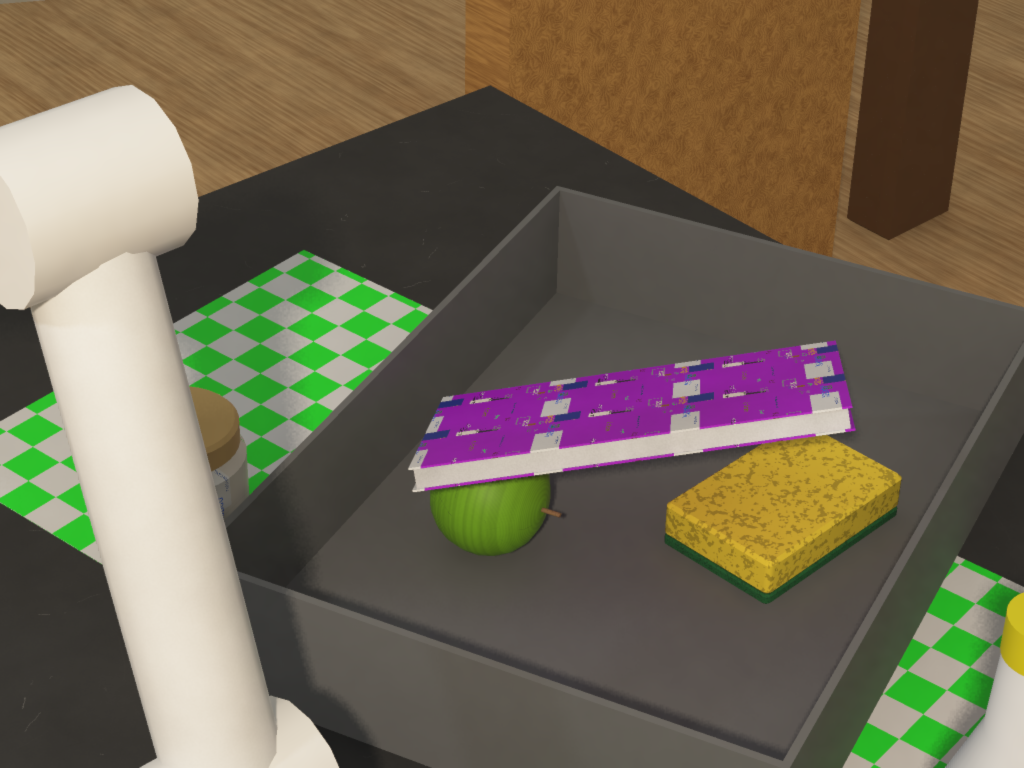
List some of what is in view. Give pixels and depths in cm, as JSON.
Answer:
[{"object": "sponge", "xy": [781, 513], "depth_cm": 116.3}]

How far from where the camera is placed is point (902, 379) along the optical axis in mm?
1302

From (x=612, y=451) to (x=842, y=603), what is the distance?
6.80 inches

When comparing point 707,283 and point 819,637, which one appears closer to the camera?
point 819,637

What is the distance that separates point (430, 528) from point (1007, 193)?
1923 mm

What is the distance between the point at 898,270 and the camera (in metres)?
2.792

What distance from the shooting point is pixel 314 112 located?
10.204 feet

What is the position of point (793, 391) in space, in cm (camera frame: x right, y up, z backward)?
(13.5, -0.4, -108.1)

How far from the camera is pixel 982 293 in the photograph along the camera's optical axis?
275.1 centimetres

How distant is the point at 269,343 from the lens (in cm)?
133.9

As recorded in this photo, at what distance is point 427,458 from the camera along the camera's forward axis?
107.3 centimetres

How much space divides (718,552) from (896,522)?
0.365 ft

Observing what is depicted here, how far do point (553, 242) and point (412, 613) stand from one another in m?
0.310

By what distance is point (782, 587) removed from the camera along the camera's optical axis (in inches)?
45.17

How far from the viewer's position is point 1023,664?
0.786 metres

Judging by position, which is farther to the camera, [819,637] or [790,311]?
[790,311]

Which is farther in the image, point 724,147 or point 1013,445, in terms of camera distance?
point 724,147

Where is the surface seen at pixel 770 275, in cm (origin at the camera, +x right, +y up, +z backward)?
(15.0, 6.3, -130.7)
